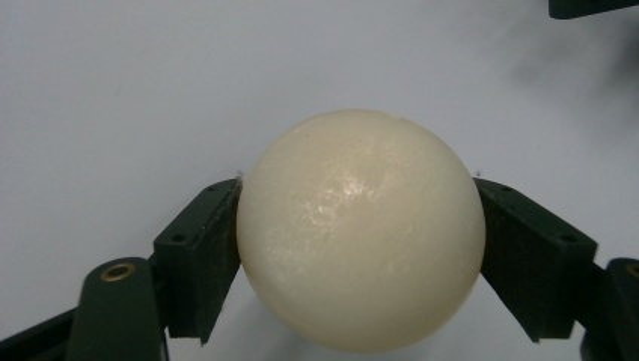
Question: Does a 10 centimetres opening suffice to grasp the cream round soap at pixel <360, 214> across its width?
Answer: yes

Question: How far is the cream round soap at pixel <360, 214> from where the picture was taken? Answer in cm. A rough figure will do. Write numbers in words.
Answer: seven centimetres

